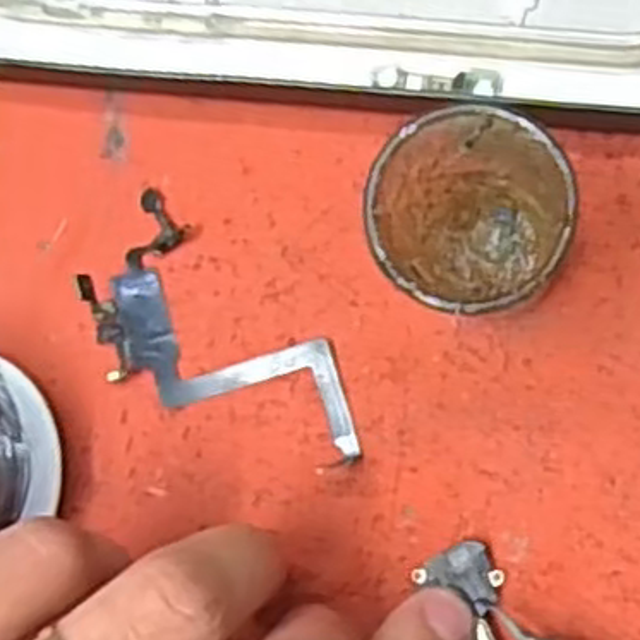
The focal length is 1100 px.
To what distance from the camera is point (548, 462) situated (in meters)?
0.226

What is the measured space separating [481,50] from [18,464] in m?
0.132

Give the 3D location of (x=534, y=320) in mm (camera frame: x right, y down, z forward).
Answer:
(46, 0, 230)

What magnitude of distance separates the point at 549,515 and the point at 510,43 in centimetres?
10.2

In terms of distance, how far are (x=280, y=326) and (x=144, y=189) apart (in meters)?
0.043

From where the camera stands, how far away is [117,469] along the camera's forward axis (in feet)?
0.811

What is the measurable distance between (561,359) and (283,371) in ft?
0.196

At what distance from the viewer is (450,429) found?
0.760 ft

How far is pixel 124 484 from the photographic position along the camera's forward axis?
0.246 m

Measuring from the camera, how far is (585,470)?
22.4cm

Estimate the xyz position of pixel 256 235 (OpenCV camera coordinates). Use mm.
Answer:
(-13, -19, 245)

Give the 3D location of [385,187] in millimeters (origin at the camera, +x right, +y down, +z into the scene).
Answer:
(12, -24, 196)

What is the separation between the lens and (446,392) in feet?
0.764

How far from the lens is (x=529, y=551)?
226 millimetres

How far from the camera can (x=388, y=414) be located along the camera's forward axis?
0.234 meters

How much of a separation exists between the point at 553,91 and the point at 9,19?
0.407 ft

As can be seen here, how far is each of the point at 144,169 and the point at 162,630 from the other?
11.0 cm

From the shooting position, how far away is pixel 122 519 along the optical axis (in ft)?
0.806
